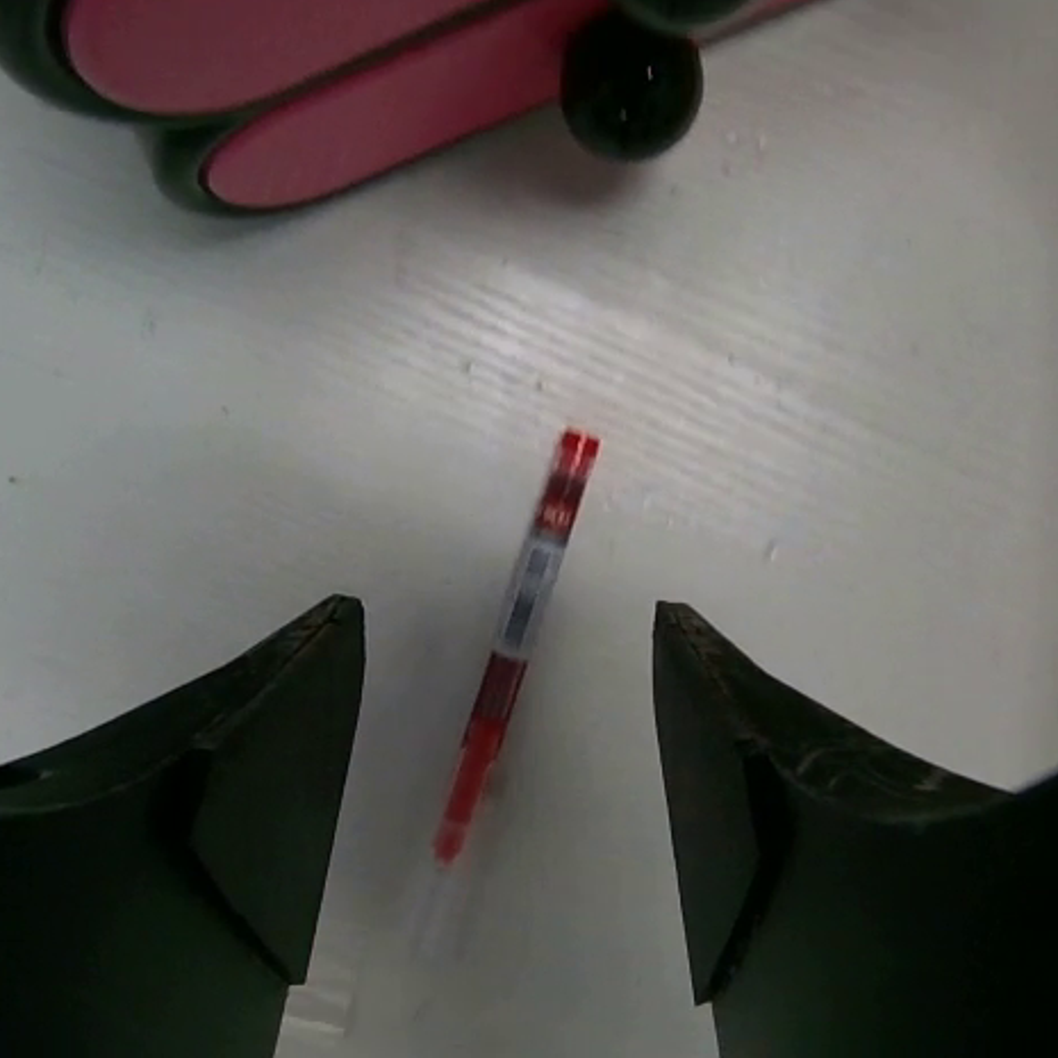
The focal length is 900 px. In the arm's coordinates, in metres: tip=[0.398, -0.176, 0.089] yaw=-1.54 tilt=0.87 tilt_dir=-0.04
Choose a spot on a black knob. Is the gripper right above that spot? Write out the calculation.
Black knob: pixel (631, 78)
Spot straight below the gripper: (492, 579)
Error right in the picture ≈ 0.026 m
Error up in the picture ≈ 0.104 m
Picture right, in the arm's axes = (cos(yaw), sin(yaw)) = (cos(-1.54), sin(-1.54)) = (0.031, -1.000)
Picture up, in the arm's axes = (-sin(yaw), cos(yaw)) = (1.000, 0.031)
Move = error right · picture right + error up · picture up = 0.026 · (0.031, -1.000) + 0.104 · (1.000, 0.031) = (0.105, -0.023) m
Target = tip + move = (0.398, -0.176) + (0.105, -0.023) = (0.503, -0.199) m
Length of the move = √(0.105² + (-0.023)²) = 0.107 m
Lined up (within 0.02 m)? 0.107 ≥ 0.02, so no
